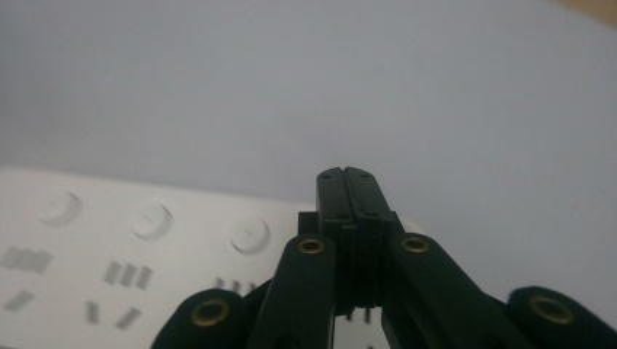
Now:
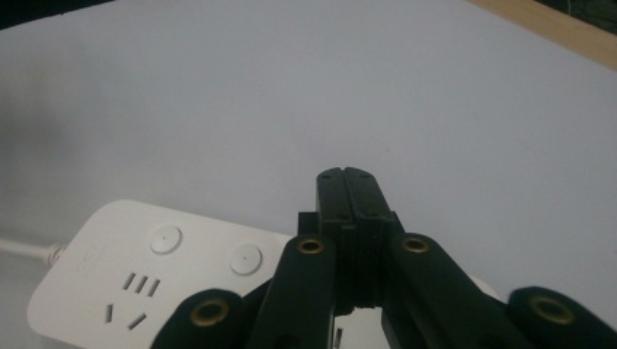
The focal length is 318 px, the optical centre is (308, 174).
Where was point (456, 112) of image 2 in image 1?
[399, 60]
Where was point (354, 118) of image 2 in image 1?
[292, 73]
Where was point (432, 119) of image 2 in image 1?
[375, 69]
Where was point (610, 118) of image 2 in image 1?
[553, 57]
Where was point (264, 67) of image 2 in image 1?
[195, 26]
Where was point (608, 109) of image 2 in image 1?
[552, 49]
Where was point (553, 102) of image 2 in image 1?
[498, 44]
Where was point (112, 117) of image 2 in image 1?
[22, 88]
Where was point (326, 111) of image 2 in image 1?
[262, 67]
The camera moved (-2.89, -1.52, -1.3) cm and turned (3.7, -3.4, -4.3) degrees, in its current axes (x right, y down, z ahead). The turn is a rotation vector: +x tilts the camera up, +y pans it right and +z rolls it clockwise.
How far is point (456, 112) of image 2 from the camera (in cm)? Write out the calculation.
Match in image 1: (399, 60)
Lens distortion: small
With the camera's turn undone = (399, 60) rotated by (-3.7, 3.4, 4.3) degrees = (425, 88)
Shift in x = 425 - 456 = -31 px
Pixels from centre = 425 - 308 = 117 px
Depth = (focal length × move right - pixels from centre × move ahead) / shift = (318 × (-2.89) - 117 × (-1.3)) / (-31) = (-919.02 - (-152.1)) / (-31) = -766.92 / (-31) = 24.7 cm
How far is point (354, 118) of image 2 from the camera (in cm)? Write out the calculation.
Match in image 1: (292, 73)
Lens distortion: small
With the camera's turn undone = (292, 73) rotated by (-3.7, 3.4, 4.3) degrees = (318, 95)
Shift in x = 318 - 354 = -36 px
Pixels from centre = 318 - 308 = 10 px
Depth = (focal length × move right - pixels from centre × move ahead) / shift = (318 × (-2.89) - 10 × (-1.3)) / (-36) = (-919.02 - (-13)) / (-36) = -906.02 / (-36) = 25.2 cm
